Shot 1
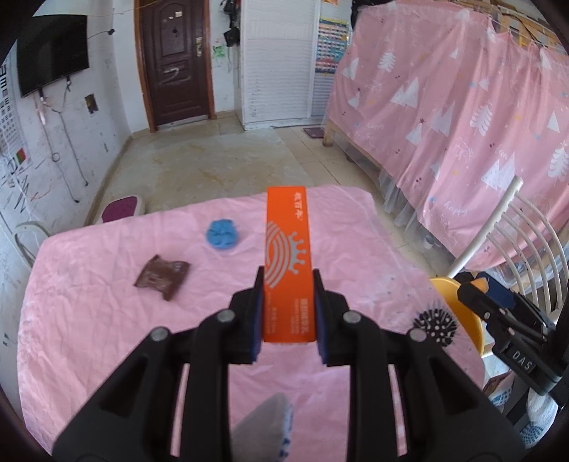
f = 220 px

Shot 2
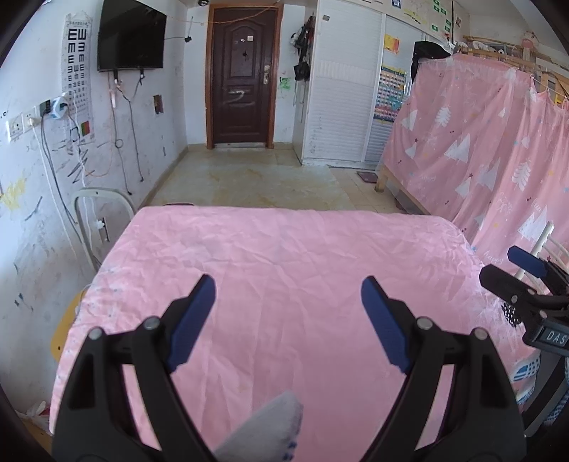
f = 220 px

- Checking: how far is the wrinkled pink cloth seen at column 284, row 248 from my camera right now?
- 0.9 ft
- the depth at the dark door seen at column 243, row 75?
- 7.3 ft
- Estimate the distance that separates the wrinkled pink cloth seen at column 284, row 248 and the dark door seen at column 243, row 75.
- 9.1 ft
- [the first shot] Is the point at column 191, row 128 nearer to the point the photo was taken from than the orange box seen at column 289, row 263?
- No
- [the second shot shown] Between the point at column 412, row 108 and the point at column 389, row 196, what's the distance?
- 3.0 ft
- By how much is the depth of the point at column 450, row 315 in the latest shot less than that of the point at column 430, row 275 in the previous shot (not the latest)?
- 2.9 ft
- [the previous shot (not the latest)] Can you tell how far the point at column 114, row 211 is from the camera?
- 3.7 ft
